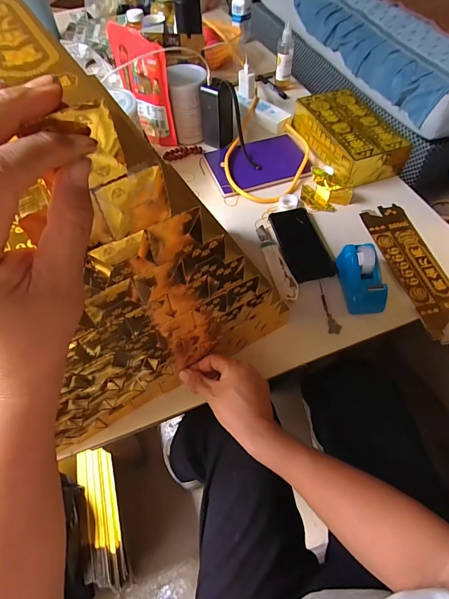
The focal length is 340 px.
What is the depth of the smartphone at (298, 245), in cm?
61.2
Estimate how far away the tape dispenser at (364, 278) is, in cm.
54.3
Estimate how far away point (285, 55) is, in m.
0.862
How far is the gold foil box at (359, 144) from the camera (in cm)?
74.9
